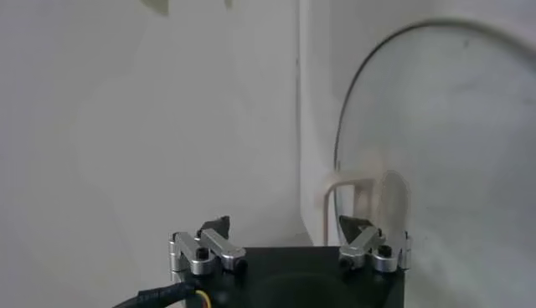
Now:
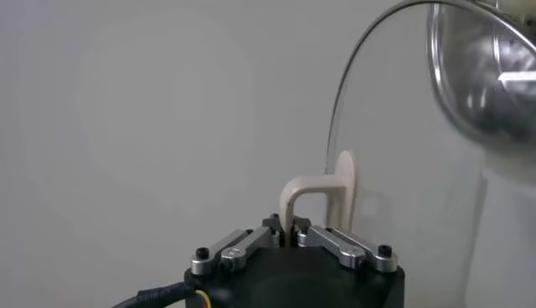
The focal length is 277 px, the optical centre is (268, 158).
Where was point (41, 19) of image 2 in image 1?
out of view
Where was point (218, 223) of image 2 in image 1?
[33, 172]
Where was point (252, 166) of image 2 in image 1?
[59, 103]
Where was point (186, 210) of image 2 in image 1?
out of view
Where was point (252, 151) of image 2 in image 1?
[55, 86]
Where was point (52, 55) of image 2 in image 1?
out of view
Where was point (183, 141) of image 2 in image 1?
out of view
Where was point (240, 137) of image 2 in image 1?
[36, 70]
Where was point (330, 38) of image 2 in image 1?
out of view
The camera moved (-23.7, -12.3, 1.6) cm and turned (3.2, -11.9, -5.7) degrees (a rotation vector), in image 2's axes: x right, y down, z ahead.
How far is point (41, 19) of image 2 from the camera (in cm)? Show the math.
Same point in image 1: out of view, so can't triangulate
Depth ≈ 57.2 cm
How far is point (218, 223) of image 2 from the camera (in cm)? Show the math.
Same point in image 1: (33, 172)
Lens distortion: small
Corrected for the turn = (33, 172) rotated by (-3.2, 11.9, 5.7) degrees = (117, 167)
Disparity in x = 117 − 218 = -101 px
Pixels from centre = 117 − 268 = -151 px
Depth = (focal length × move right − pixels from centre × move ahead) ÷ disparity = (277 × (-23.7) − (-151) × 1.6) ÷ (-101) = (-6564.9 − (-241.6)) ÷ (-101) = -6323.3 ÷ (-101) = 62.6 cm
